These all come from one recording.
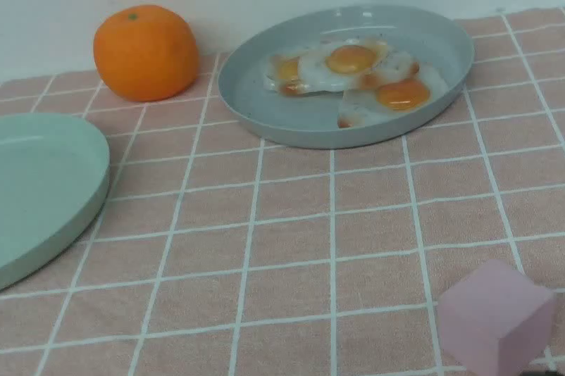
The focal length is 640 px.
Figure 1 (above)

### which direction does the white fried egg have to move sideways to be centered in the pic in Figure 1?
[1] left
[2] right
1

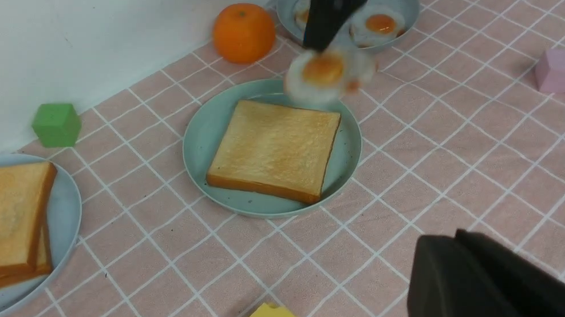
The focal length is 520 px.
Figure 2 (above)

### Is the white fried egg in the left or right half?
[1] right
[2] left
1

